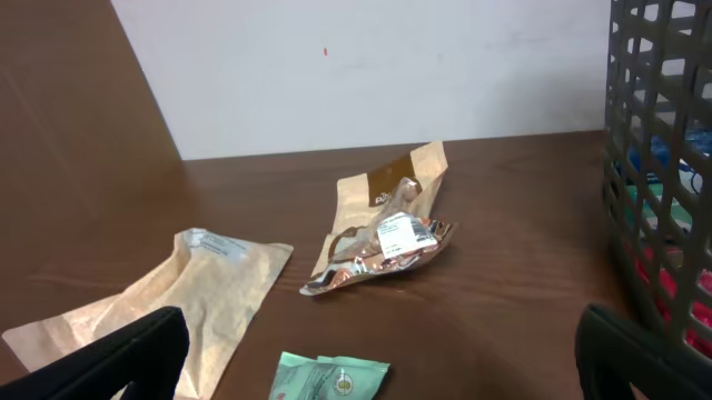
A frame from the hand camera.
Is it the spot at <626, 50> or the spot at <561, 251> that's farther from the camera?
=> spot at <561, 251>
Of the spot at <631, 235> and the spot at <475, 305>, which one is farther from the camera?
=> spot at <475, 305>
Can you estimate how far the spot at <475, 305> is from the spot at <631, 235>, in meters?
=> 0.129
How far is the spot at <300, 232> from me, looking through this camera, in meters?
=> 0.452
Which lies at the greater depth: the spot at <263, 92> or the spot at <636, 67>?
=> spot at <263, 92>
